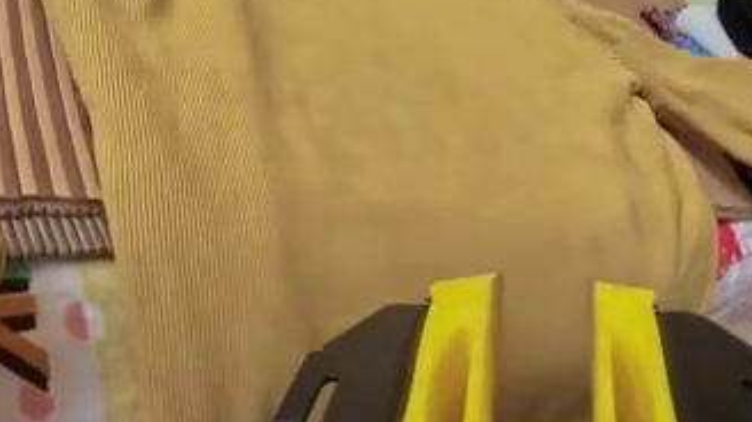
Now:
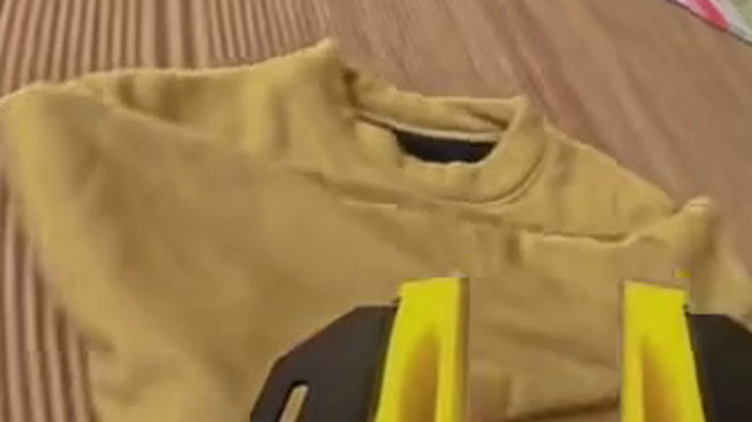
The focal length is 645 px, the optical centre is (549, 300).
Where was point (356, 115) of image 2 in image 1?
out of view
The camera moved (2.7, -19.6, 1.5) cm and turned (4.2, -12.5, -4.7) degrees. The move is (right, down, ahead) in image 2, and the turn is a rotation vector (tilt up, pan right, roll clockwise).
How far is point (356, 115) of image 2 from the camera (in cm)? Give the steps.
In image 1: out of view, so can't triangulate
Estimated depth: about 37.6 cm
